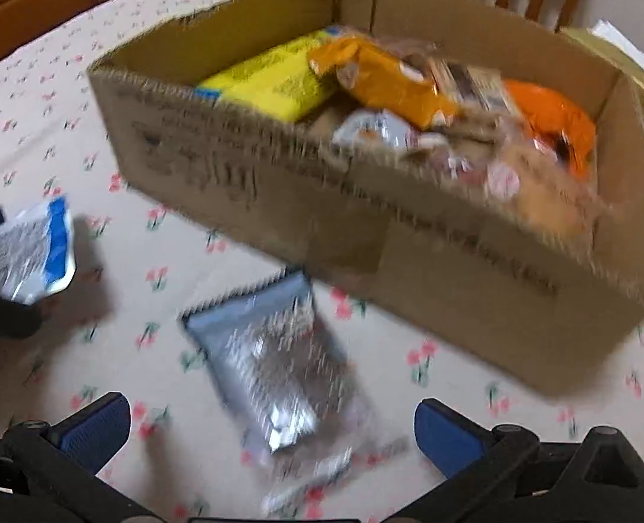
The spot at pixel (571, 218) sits 7.0 in from the camera.
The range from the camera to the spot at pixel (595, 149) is 10.9 in.
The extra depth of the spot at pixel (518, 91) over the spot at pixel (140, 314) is 3.8 in.
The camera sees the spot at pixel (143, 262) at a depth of 8.0 in.
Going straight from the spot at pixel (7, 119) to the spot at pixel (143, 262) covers 8.6 in.
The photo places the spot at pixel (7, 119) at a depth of 11.0 in.
